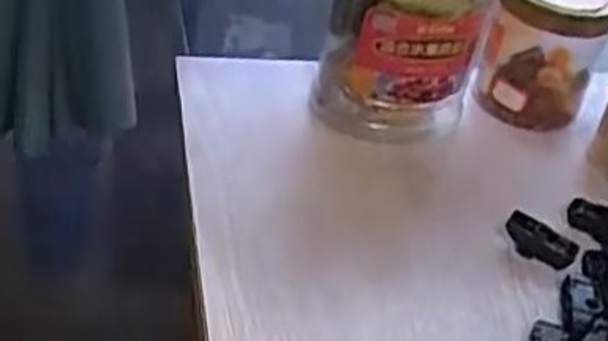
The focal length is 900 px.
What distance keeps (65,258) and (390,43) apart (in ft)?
2.031

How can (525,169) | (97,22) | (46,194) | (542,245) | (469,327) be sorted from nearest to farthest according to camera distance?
(469,327)
(542,245)
(525,169)
(97,22)
(46,194)

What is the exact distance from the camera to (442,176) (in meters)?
0.637

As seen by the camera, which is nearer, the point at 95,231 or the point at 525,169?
the point at 525,169

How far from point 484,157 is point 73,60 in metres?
0.392

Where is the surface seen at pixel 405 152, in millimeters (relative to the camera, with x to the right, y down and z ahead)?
(73, -13, 653)

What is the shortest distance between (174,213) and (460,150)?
15.67 inches

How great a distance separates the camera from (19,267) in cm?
111.4

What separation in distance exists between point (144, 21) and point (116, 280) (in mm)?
316

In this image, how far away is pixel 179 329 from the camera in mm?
1144

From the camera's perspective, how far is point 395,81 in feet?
2.067

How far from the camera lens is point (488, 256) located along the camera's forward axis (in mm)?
590

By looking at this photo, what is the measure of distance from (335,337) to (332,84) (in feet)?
0.692

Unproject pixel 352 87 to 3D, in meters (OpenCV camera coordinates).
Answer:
(0.035, -0.059, 0.638)

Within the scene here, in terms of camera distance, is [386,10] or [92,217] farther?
[92,217]

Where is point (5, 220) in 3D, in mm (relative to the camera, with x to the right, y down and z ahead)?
(-361, 60, 1069)

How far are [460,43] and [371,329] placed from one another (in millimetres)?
221

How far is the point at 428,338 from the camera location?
0.514 meters

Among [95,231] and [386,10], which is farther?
[95,231]

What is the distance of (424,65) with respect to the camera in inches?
24.71

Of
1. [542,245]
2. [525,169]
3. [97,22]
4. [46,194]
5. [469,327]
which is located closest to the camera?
[469,327]

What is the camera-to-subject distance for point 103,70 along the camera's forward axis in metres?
0.814

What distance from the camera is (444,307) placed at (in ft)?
1.776
